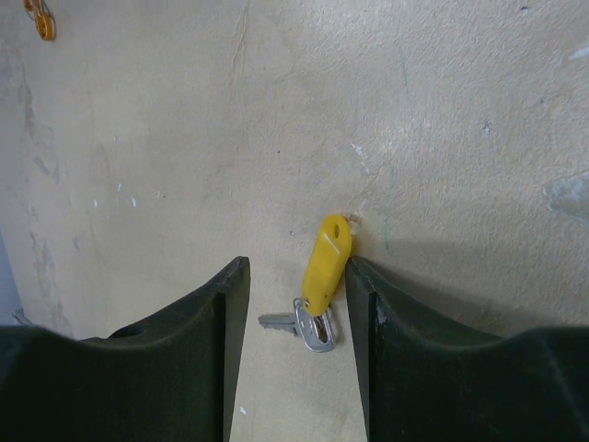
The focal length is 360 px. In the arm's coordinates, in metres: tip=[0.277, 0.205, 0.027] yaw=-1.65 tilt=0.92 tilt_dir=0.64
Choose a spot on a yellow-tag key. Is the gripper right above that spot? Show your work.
Yellow-tag key: pixel (332, 249)
Going straight down, the gripper lands at: (310, 259)
Offset right in the picture ≈ 0.011 m
Offset up in the picture ≈ 0.007 m
Picture right, in the arm's axes = (cos(yaw), sin(yaw)) = (cos(-1.65), sin(-1.65)) = (-0.079, -0.997)
Picture up, in the arm's axes = (-sin(yaw), cos(yaw)) = (0.997, -0.079)
Move = offset right × picture right + offset up × picture up = 0.011 × (-0.079, -0.997) + 0.007 × (0.997, -0.079) = (0.006, -0.012) m
Goal = tip + move = (0.277, 0.205) + (0.006, -0.012) = (0.283, 0.193) m
Length of the move = √(0.006² + (-0.012)²) = 0.013 m
Lined up (within 0.02 m)? 0.013 < 0.02, so yes
